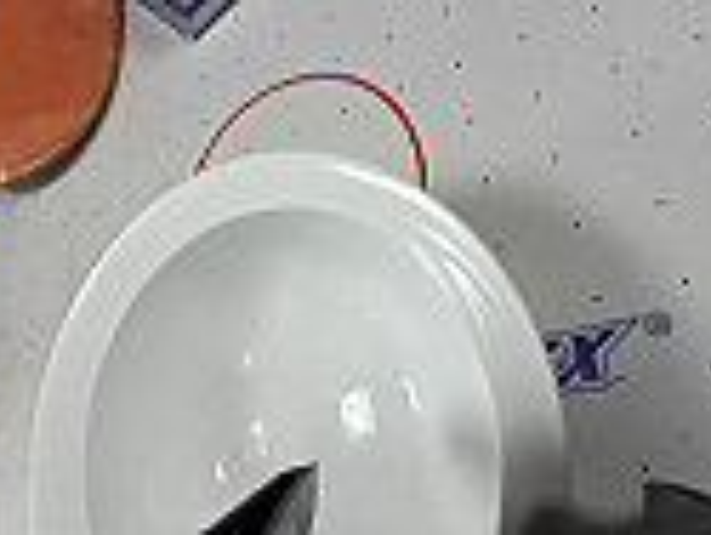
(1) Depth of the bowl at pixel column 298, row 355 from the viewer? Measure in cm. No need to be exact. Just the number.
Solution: 17
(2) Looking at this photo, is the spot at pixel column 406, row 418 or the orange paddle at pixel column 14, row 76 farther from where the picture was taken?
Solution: orange paddle at pixel column 14, row 76
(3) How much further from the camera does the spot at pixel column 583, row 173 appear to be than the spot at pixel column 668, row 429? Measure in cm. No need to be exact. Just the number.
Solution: 2
